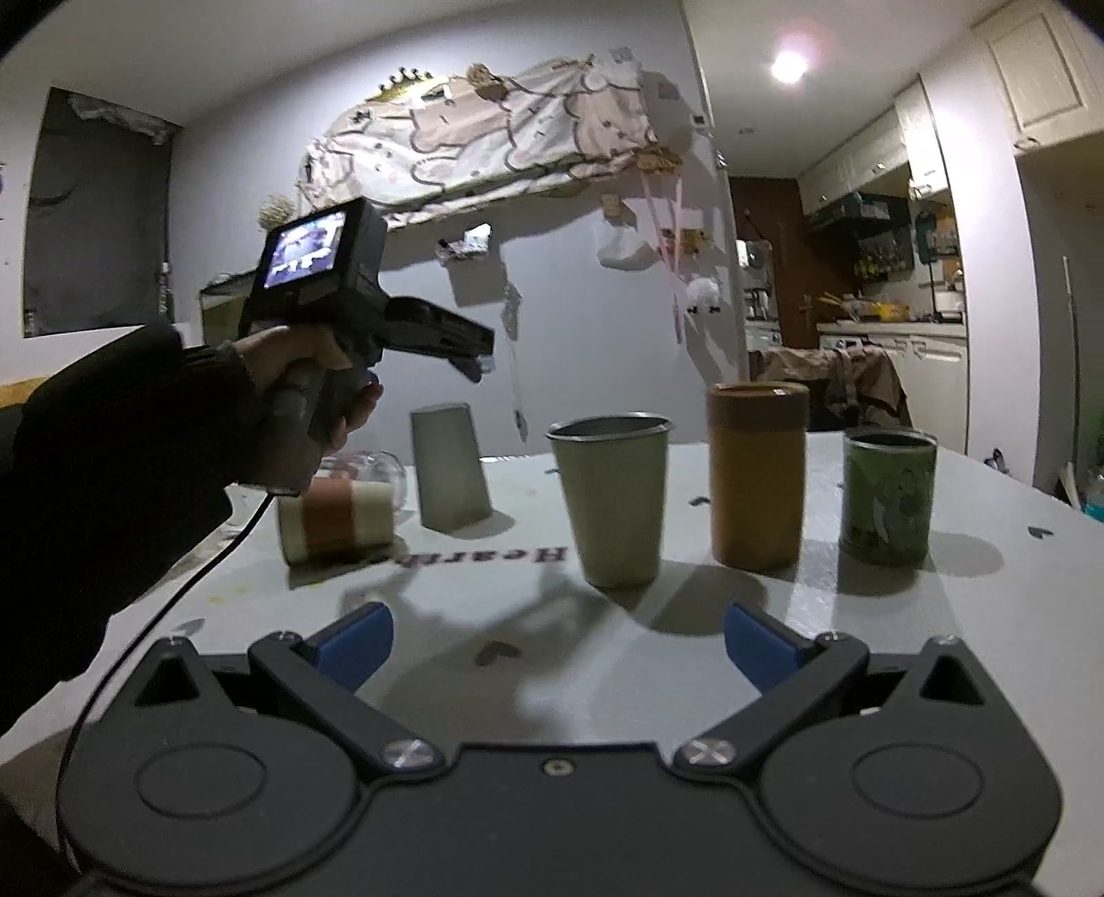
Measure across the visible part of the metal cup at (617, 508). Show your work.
Physical size ≈ 12.2 cm
Opposite edges: (607, 415), (626, 589)
Apparent size = √((626 - 607)² + (589 - 415)²) = 175 px
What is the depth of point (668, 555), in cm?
36.7
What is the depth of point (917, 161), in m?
1.433
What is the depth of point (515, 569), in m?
0.375
